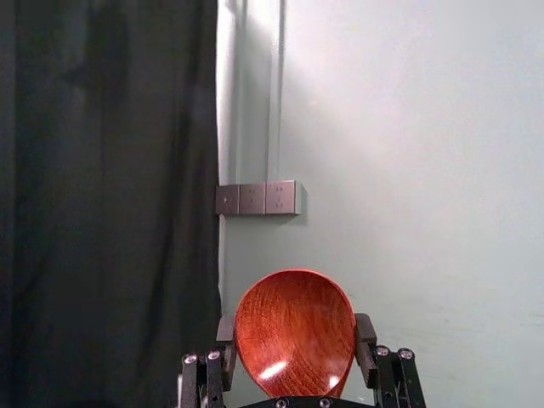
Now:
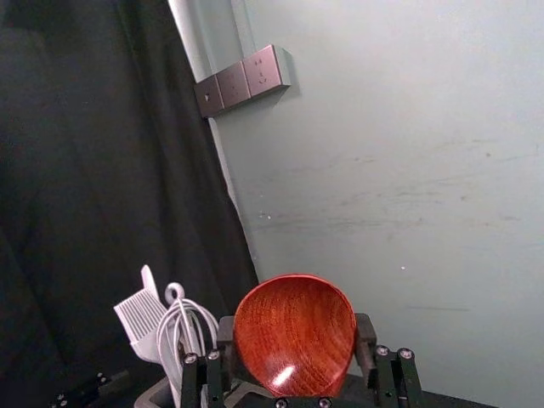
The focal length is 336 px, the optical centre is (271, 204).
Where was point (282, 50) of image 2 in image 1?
[301, 187]
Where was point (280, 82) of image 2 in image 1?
[293, 211]
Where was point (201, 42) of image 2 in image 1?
[234, 153]
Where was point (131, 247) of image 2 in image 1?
[116, 315]
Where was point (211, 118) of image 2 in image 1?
[222, 216]
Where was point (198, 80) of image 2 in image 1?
[221, 183]
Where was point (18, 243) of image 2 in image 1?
[19, 290]
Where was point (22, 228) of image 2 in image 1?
[28, 276]
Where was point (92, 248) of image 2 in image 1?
[81, 309]
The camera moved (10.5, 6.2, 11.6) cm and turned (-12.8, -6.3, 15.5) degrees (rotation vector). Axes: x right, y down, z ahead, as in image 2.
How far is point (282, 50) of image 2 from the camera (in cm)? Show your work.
Match in image 1: (301, 187)
Lens distortion: small
Without the rotation = (301, 187) rotated by (12.8, 6.3, -15.5) degrees = (324, 96)
Disparity in y = 96 − 50 = 46 px
Pixels from centre = 96 − 204 = -108 px
Depth = (focal length × move down − pixels from centre × move ahead) ÷ disparity = (336 × 6.2 − (-108) × 11.6) ÷ 46 = (2083.2 − (-1252.8)) ÷ 46 = 3336 ÷ 46 = 72.5 cm
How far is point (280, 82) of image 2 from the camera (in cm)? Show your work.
Match in image 1: (293, 211)
Lens distortion: small
Without the rotation = (293, 211) rotated by (12.8, 6.3, -15.5) degrees = (322, 124)
Disparity in x = 322 − 280 = 42 px
Pixels from centre = 322 − 271 = 51 px
Depth = (focal length × move right − pixels from centre × move ahead) ÷ disparity = (336 × 10.5 − 51 × 11.6) ÷ 42 = (3528 − 591.6) ÷ 42 = 2936.4 ÷ 42 = 69.9 cm
